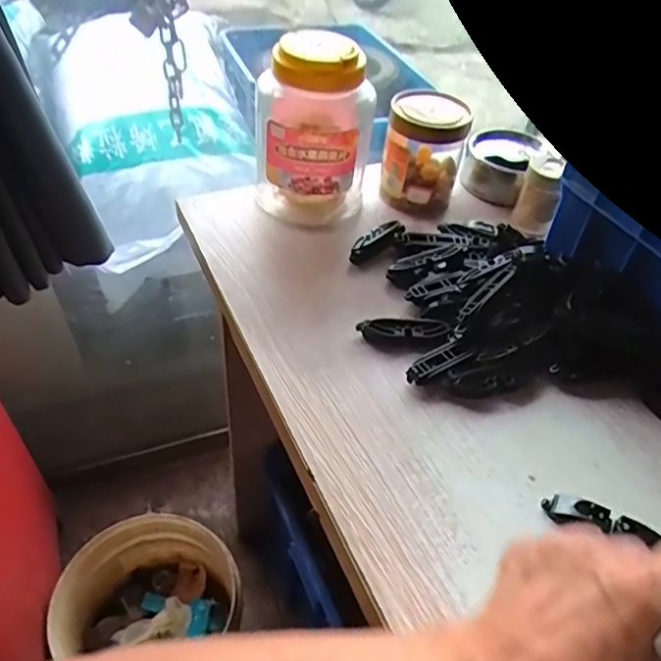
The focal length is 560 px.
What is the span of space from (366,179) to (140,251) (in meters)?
0.556

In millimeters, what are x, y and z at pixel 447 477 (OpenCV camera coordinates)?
(84, 105, 405)

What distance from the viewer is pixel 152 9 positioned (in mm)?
886

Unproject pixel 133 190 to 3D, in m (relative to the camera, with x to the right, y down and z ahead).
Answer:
(-0.376, -0.267, 1.077)

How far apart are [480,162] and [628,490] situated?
409 mm

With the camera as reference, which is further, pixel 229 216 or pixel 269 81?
pixel 229 216

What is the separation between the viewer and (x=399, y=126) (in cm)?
58.6

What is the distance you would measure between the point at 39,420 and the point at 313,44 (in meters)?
0.925

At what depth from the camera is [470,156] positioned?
667 mm

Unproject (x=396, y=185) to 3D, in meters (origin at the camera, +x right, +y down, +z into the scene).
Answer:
(0.072, -0.158, 0.614)

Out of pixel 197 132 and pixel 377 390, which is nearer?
pixel 377 390

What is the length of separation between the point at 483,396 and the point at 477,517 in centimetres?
10.4

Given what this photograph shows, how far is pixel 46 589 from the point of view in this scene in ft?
2.834

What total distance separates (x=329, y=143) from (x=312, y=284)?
0.135 meters

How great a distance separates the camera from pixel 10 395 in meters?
1.051

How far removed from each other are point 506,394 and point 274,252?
273mm

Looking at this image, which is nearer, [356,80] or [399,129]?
[356,80]

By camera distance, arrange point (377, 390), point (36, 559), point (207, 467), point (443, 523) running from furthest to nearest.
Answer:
point (207, 467) > point (36, 559) > point (377, 390) > point (443, 523)

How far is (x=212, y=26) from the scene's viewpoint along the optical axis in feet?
5.119

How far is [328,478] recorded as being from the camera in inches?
15.58

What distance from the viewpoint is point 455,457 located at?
0.416m

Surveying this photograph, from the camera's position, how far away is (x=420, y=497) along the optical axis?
390 mm

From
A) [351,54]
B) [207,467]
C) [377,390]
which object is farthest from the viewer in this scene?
[207,467]
